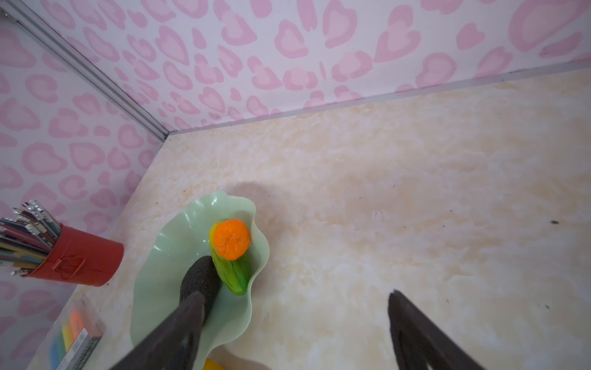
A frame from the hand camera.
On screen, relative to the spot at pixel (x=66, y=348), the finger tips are higher.
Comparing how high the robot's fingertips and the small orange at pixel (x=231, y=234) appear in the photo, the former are lower.
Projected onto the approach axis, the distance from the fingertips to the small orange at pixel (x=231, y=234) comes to 0.154 metres.
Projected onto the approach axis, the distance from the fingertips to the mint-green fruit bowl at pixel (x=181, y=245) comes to 0.217 metres.
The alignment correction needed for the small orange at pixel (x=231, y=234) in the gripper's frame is 0.079 metres left and 0.089 metres down.
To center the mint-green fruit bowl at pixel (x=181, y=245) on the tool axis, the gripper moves 0.191 metres left and 0.164 metres down.
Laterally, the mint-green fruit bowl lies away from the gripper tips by 0.191 metres left.
